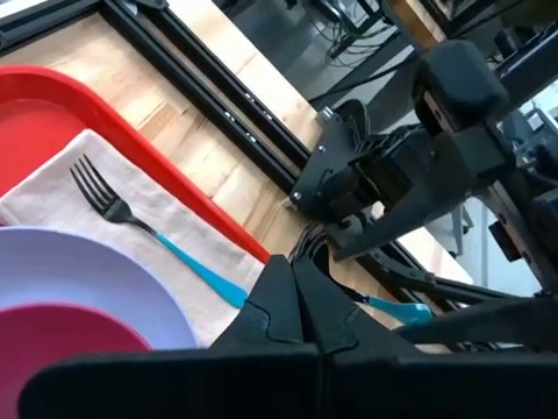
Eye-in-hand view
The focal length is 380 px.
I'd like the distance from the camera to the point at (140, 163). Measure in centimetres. 36.7 cm
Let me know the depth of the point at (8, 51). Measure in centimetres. 33.3 cm
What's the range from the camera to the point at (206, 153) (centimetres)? 43.9 cm
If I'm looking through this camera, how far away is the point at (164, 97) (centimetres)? 43.2 cm
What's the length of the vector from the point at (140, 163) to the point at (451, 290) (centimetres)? 42.1 cm
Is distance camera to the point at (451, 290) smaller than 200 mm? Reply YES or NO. NO
